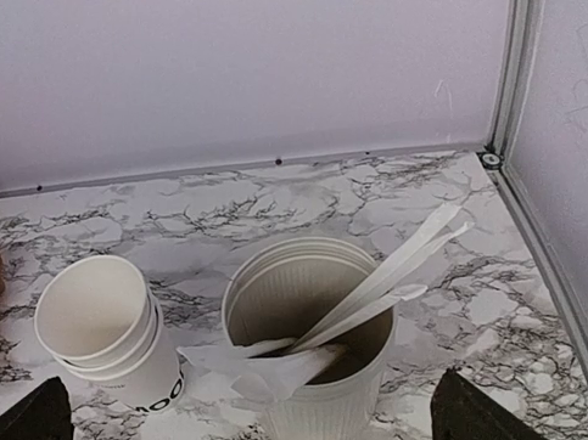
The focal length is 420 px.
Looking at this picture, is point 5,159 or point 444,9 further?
point 5,159

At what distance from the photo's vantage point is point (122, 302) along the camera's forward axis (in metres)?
0.320

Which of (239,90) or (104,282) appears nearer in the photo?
(104,282)

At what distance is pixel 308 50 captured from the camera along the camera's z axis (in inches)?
19.76

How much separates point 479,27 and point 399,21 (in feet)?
0.372

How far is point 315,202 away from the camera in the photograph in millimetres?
526

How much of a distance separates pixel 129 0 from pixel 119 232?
299 millimetres

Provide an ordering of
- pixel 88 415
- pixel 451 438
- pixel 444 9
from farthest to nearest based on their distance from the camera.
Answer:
pixel 444 9, pixel 88 415, pixel 451 438

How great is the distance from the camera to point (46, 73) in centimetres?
49.0

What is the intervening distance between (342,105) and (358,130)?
49 mm

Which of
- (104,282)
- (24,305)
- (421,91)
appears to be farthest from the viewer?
(421,91)

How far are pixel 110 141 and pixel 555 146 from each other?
62.6 centimetres

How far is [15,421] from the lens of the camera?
2.61 inches

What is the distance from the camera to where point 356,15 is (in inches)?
18.53

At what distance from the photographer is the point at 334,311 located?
0.889 ft

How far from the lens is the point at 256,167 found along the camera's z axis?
1.970 feet

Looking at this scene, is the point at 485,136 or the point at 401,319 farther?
the point at 485,136

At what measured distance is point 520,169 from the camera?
22.23 inches

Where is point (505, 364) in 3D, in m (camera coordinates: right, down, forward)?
(0.202, 0.136, 0.348)

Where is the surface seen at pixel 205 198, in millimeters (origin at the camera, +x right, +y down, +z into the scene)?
(-118, -28, 548)

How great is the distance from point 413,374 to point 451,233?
199 millimetres

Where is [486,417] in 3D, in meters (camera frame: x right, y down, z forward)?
(0.041, 0.042, 0.076)

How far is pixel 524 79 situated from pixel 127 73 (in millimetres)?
546
